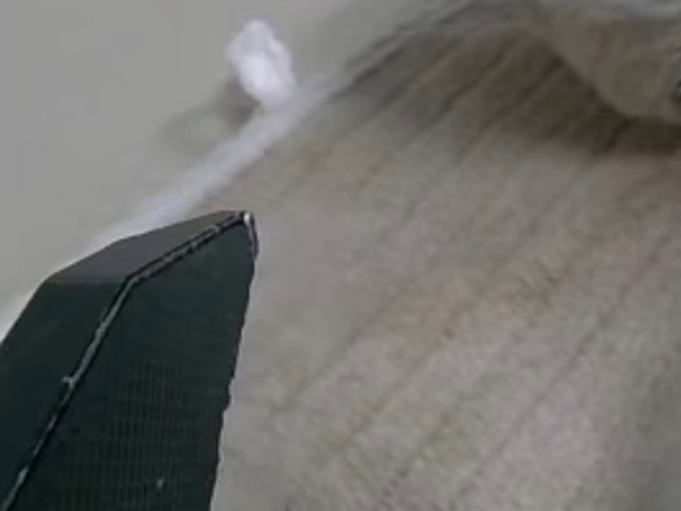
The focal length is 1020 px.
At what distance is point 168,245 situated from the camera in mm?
91

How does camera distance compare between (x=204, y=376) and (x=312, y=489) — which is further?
(x=312, y=489)

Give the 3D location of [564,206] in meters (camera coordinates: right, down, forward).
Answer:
(0.044, -0.009, 0.195)

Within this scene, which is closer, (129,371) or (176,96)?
(129,371)

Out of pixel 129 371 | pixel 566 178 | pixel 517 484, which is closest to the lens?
pixel 129 371

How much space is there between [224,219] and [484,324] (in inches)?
3.43

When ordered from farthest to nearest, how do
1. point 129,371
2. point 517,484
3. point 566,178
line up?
point 566,178
point 517,484
point 129,371

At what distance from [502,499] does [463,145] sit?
0.084 m

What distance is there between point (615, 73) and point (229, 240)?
11.5cm

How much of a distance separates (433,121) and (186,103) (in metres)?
0.061

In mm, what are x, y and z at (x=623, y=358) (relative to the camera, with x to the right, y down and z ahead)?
(48, 18, 169)

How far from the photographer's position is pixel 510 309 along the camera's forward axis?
180 mm

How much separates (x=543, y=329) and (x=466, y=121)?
61 millimetres

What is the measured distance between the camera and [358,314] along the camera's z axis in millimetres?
185

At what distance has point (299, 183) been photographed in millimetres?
214

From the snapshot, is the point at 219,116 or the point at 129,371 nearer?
the point at 129,371

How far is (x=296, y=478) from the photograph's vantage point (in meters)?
0.162

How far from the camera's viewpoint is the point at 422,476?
15.9 cm

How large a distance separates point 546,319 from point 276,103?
0.299 ft

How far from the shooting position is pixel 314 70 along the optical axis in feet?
0.804

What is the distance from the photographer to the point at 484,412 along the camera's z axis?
0.165 meters

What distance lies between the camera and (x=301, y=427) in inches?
6.67

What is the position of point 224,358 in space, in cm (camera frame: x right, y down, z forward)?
(-1.0, 0.9, 9.9)
